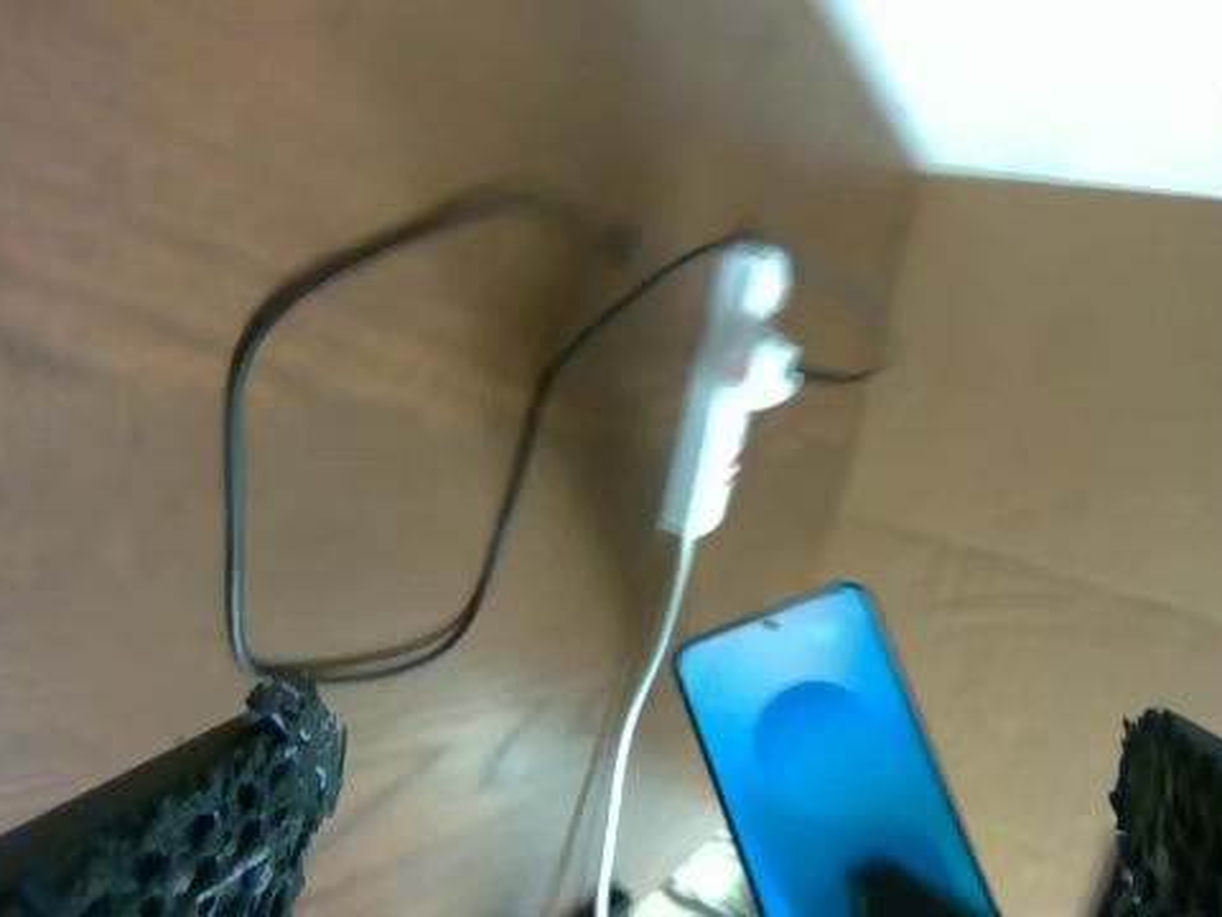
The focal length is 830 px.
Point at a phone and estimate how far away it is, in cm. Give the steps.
Position in the image: (838, 806)
Edges: (729, 820), (928, 743)
Size in the image = √((928 − 729)² + (820 − 743)²) = 213 px
Real size ≈ 7.3 cm
Depth = focal length × real size ÷ size in the image = 830 × 7.3 ÷ 213 = 28.4 cm
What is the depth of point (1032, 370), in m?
0.902
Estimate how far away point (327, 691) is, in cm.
36.2
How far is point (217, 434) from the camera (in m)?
0.286
